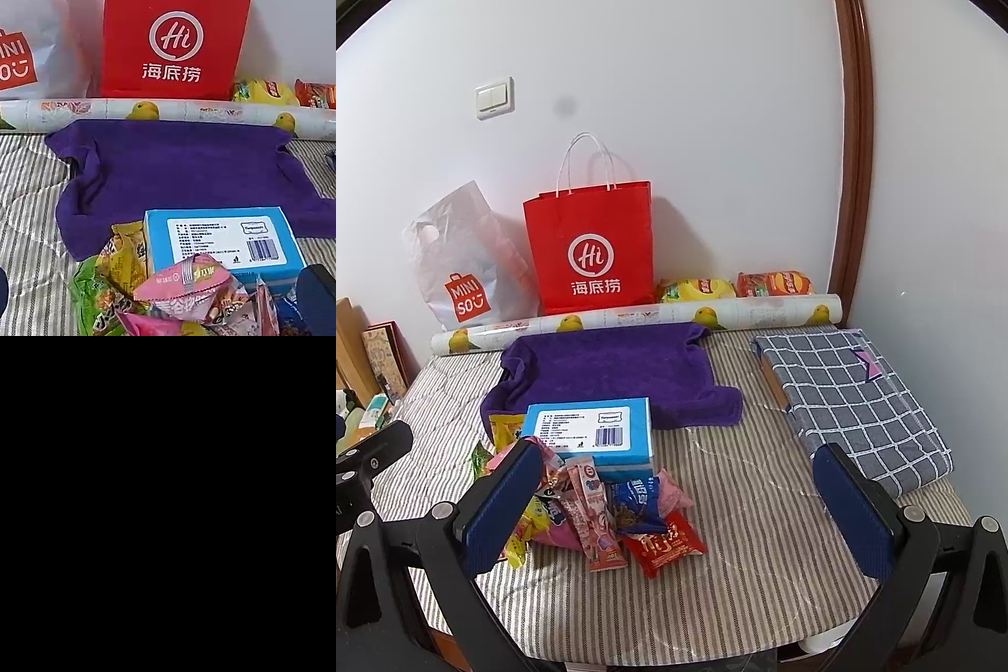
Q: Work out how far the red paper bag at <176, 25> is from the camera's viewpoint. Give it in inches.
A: 19.7 in
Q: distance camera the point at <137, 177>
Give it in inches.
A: 18.6 in
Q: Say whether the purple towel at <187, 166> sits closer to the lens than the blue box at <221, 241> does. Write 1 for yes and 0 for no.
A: 0
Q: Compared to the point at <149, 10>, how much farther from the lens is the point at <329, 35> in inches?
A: 7.9 in
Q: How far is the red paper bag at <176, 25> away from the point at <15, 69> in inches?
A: 10.1 in
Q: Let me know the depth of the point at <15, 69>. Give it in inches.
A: 18.7 in
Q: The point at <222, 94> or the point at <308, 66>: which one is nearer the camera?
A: the point at <222, 94>
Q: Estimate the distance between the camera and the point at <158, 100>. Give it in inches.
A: 21.1 in
